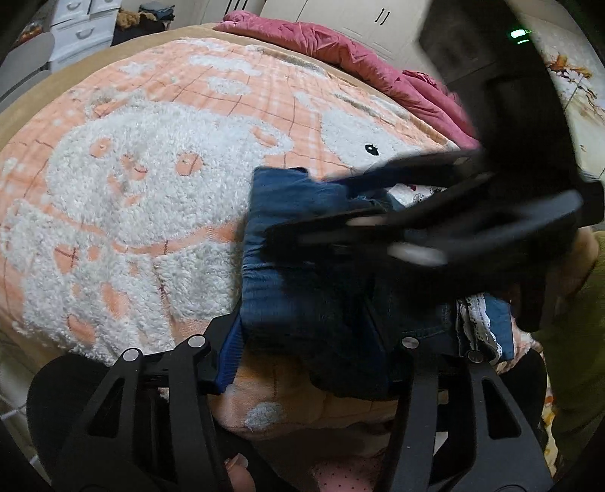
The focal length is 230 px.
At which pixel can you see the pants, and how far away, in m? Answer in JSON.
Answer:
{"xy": [270, 301], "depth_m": 0.088}

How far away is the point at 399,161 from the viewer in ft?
0.417

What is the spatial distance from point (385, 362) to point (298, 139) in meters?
0.239

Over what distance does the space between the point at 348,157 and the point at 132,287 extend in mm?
260

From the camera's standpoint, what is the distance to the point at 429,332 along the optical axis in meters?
0.146

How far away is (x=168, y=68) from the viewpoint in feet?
0.784

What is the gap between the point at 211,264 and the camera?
0.400 feet

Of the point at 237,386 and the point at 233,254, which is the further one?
the point at 233,254

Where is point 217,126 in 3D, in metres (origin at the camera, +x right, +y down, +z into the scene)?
(-0.082, -0.112, 0.198)

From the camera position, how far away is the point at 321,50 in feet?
2.538

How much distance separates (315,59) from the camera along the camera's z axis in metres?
0.773

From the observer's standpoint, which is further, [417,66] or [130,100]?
[417,66]

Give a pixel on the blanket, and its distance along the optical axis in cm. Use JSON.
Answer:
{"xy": [144, 182], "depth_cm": 12.8}

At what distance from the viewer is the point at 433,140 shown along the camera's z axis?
624mm

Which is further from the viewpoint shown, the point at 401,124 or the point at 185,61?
the point at 401,124

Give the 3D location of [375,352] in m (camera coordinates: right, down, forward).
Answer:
(0.027, 0.041, 0.075)

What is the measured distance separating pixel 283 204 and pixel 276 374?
91 mm

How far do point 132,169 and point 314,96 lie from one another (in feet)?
1.177

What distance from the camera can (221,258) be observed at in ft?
0.413
